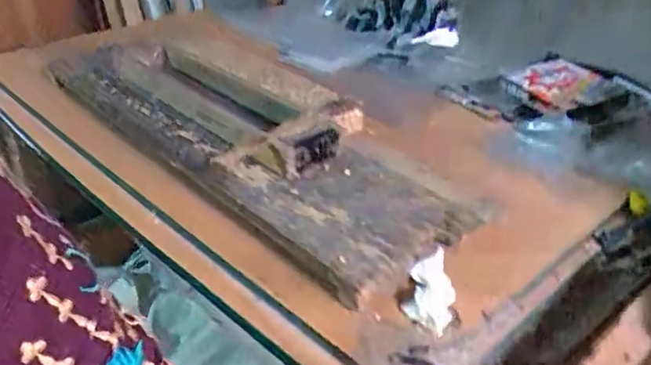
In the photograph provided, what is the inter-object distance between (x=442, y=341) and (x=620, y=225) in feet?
1.061

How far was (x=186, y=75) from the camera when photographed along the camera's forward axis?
0.875 m

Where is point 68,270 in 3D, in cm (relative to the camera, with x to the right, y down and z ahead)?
(-12.5, 4.3, 28.1)

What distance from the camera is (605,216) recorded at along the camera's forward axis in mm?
672

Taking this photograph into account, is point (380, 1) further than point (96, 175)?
Yes

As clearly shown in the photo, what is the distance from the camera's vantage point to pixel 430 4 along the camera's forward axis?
1055mm

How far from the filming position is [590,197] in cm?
69.2

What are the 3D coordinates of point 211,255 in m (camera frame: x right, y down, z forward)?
(-0.117, 0.075, 0.592)

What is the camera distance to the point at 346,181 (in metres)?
0.651

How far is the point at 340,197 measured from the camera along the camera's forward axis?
0.622 m

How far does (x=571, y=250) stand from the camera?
2.063 ft

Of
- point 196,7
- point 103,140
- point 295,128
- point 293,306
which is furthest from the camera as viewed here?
point 196,7

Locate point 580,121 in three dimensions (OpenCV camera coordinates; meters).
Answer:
(0.353, -0.085, 0.802)

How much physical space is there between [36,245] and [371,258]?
317 mm

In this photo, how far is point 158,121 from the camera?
0.761 meters

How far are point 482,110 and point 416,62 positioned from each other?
0.174 metres

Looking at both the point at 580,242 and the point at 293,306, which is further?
the point at 580,242

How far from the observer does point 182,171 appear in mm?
687

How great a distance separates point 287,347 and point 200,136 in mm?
329

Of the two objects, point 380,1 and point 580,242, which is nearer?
point 580,242

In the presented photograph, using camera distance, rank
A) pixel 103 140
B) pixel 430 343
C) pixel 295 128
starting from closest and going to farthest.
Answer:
1. pixel 430 343
2. pixel 295 128
3. pixel 103 140

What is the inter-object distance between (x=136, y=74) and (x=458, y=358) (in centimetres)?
62.3

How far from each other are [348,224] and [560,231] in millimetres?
250
